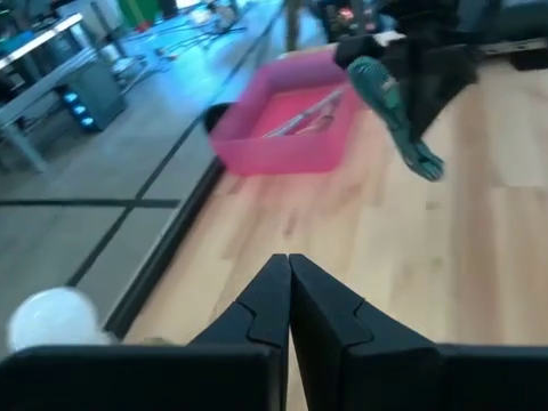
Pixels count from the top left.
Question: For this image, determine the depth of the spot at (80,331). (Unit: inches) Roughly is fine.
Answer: 11 inches

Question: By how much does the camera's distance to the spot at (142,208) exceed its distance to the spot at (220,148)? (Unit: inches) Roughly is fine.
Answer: 63 inches

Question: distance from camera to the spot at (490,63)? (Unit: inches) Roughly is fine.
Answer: 23 inches

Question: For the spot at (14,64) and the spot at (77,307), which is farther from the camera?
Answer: the spot at (14,64)

